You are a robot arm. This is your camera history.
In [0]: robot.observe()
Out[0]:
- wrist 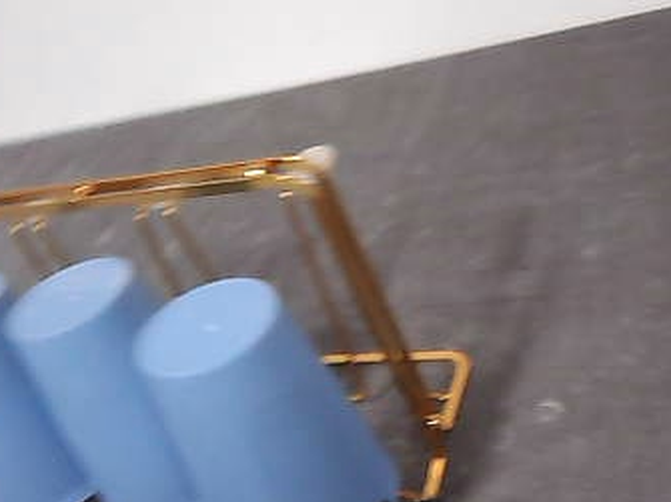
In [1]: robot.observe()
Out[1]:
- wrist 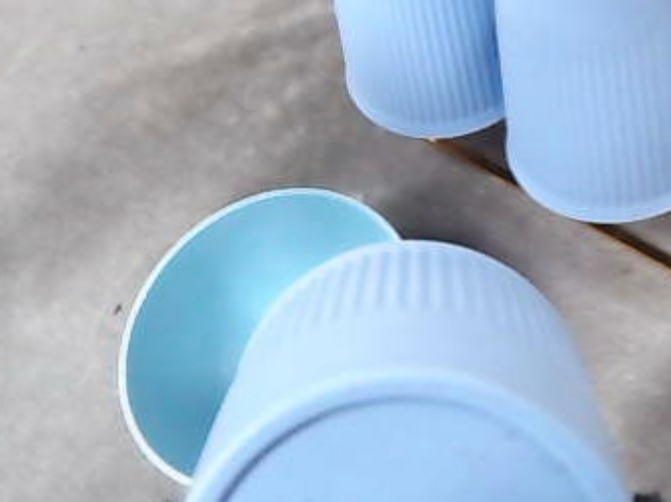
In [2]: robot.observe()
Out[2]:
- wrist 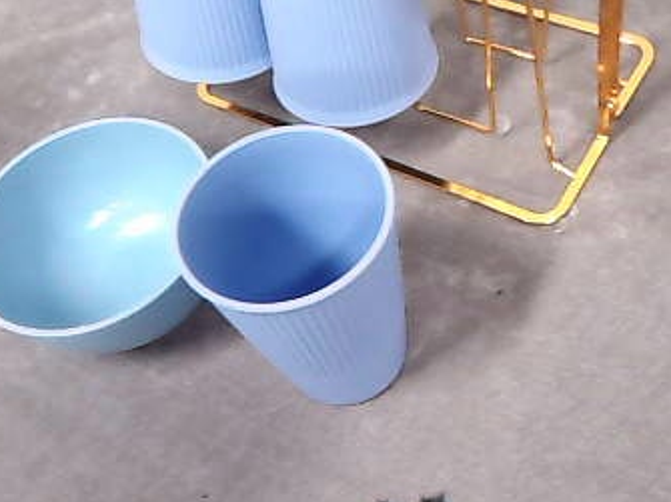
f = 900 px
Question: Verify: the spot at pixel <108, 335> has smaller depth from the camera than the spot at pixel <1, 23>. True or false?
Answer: true

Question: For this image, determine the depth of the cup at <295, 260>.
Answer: 0.391 meters

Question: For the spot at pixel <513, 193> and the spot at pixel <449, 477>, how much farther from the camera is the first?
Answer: 0.073 meters

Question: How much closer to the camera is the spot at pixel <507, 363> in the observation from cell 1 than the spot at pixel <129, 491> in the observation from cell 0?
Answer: 0.306 meters

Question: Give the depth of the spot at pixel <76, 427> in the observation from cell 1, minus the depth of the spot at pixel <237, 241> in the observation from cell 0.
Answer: -0.248 meters

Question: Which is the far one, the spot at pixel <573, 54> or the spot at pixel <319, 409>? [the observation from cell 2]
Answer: the spot at pixel <573, 54>

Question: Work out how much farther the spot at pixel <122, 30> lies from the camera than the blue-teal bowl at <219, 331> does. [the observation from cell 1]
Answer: 0.160 meters

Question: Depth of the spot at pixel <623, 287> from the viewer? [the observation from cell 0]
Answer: 0.472 meters

